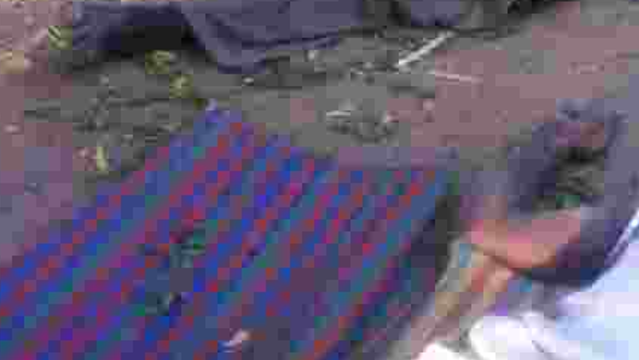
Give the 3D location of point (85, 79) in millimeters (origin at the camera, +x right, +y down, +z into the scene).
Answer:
(-676, -291, 3451)

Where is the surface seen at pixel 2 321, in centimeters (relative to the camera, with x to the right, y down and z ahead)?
(-67, 30, 254)

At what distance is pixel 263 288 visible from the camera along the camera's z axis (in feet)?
8.81

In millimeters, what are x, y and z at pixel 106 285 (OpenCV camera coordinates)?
(-472, 233, 2650)

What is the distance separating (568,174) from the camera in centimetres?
319

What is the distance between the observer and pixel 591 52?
3757 mm

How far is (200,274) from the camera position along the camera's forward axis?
271cm

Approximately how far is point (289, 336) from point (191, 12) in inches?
48.4

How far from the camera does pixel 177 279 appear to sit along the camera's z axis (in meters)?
2.69

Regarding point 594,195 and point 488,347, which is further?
point 594,195

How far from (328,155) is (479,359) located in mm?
1240

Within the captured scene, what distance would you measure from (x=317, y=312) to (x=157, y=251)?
0.42 m

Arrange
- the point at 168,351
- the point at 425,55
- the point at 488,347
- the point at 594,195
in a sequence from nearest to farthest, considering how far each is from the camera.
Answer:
the point at 488,347
the point at 168,351
the point at 594,195
the point at 425,55

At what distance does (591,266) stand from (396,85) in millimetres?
1426

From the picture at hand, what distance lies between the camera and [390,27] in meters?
3.79

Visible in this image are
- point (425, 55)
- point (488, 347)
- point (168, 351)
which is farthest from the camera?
point (425, 55)

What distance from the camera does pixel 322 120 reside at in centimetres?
336

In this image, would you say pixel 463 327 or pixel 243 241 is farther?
pixel 243 241

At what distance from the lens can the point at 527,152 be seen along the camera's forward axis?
120 inches

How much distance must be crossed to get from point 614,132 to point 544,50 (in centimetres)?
54

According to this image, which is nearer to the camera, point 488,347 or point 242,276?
point 488,347

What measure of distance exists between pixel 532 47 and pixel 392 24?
456 millimetres

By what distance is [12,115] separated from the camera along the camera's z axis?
3.29m
